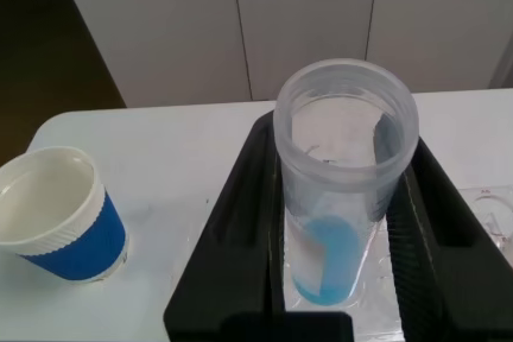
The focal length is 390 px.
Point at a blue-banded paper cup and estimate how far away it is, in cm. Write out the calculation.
Position in the image: (43, 210)
Edges: (33, 262), (85, 153)
Size in pixels = sqrt((85 - 33)**2 + (262 - 153)**2) = 121 px
Real size ~ 7.6 cm
Depth = focal length * real size / size in pixels = 390 * 7.6 / 121 = 24.5 cm
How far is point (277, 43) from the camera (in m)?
1.205
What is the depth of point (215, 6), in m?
1.070
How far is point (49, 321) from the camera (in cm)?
28.1
